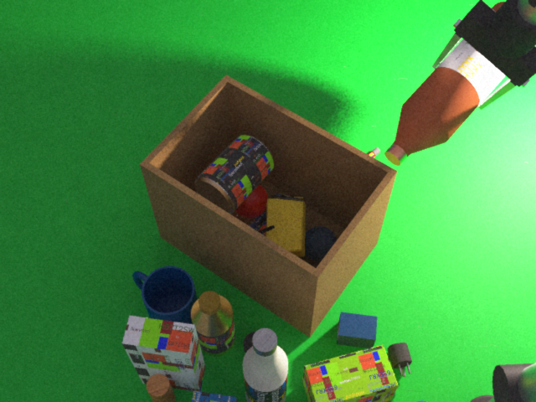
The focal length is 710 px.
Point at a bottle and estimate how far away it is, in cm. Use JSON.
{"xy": [444, 100], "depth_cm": 105.1}
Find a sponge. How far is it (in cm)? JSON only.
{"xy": [287, 224], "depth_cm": 108.7}
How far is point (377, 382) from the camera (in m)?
0.99
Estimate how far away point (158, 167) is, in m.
1.03
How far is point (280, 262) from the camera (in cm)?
95.0
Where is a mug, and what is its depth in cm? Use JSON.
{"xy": [167, 293], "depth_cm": 112.4}
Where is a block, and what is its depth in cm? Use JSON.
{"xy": [357, 330], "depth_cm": 106.3}
